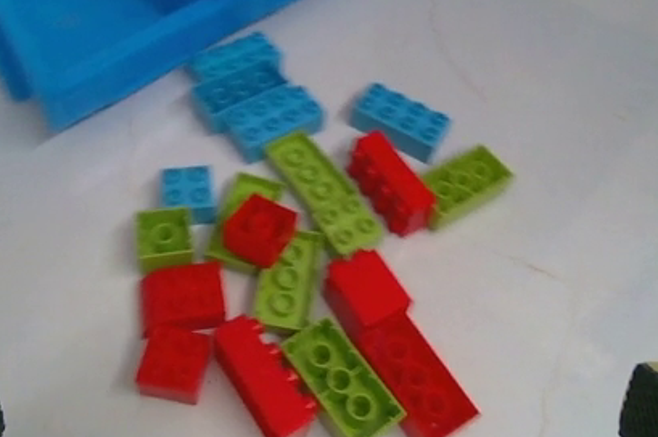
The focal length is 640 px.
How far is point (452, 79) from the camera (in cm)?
49.5
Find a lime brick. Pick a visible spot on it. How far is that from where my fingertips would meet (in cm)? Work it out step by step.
Where the fingertips would meet: at (305, 396), depth ~ 9.4 cm
Lime brick: at (361, 407), depth ~ 31.7 cm
Ahead = object depth - fingertip depth = 31.7 - 9.4 = 22.3 cm
Right of the fingertips ~ 3.2 cm
Down from the fingertips ~ 8.9 cm
Straight-line distance = sqrt(ahead**2 + right**2 + down**2) = sqrt(22.3**2 + 3.2**2 + 8.9**2) = 24.2 cm
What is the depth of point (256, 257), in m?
0.353
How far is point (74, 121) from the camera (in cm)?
41.0
